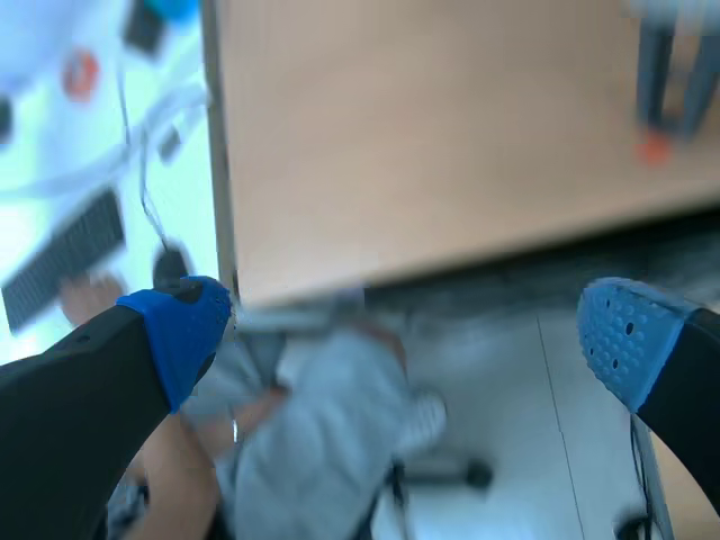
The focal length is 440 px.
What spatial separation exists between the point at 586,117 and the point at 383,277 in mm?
254

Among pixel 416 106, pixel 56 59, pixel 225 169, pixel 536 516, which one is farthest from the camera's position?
pixel 536 516

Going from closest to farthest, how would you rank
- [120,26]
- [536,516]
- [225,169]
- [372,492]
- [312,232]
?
1. [312,232]
2. [225,169]
3. [372,492]
4. [120,26]
5. [536,516]

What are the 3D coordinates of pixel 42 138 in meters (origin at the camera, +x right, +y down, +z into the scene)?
(-0.683, -0.297, 0.929)

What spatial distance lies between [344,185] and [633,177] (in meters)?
0.297

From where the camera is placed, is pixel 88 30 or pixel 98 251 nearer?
pixel 98 251

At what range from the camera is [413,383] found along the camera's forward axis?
1240 mm

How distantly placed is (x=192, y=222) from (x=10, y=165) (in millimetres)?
683

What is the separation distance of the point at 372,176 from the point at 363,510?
52.6 cm

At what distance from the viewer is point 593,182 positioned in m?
0.399

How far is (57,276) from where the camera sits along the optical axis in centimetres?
81.3

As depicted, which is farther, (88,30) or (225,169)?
(88,30)

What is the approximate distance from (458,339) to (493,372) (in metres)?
0.125

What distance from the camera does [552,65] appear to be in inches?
16.67

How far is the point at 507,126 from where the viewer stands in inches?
17.26

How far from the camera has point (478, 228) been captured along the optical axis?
44.5 cm

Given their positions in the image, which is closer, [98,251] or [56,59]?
[98,251]

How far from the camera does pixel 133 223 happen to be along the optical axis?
0.724 m

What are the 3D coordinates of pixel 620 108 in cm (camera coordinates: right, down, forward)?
(23.0, -15.2, 39.2)

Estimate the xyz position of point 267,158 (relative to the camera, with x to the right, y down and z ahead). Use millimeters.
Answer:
(-131, -163, 598)

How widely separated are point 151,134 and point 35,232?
401mm

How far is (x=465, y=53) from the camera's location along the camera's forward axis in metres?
0.467

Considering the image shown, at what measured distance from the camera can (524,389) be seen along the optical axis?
1.086m
